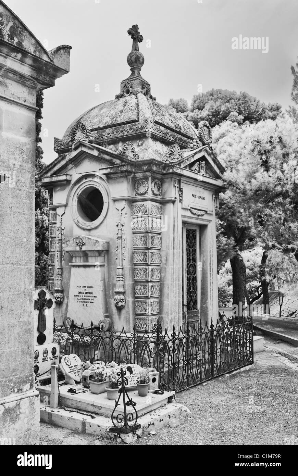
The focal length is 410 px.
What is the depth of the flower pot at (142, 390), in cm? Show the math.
Opposite edges: (142, 383), (142, 396)
Physical size ≈ 19.9 cm
Size in pixels = 396 − 383 = 13 px
Distance = focal length × physical size / size in pixels = 410 × 19.9 / 13 = 627.6 cm
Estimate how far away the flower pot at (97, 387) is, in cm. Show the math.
Opposite edges: (89, 385), (108, 385)
Physical size ≈ 29.6 cm
Size in pixels = 108 − 89 = 19 px
Distance = focal length × physical size / size in pixels = 410 × 29.6 / 19 = 638.7 cm
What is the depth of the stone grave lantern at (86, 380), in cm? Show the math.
Opposite edges: (87, 369), (87, 388)
Physical size ≈ 30.7 cm
Size in pixels = 388 − 369 = 19 px
Distance = focal length × physical size / size in pixels = 410 × 30.7 / 19 = 662.5 cm
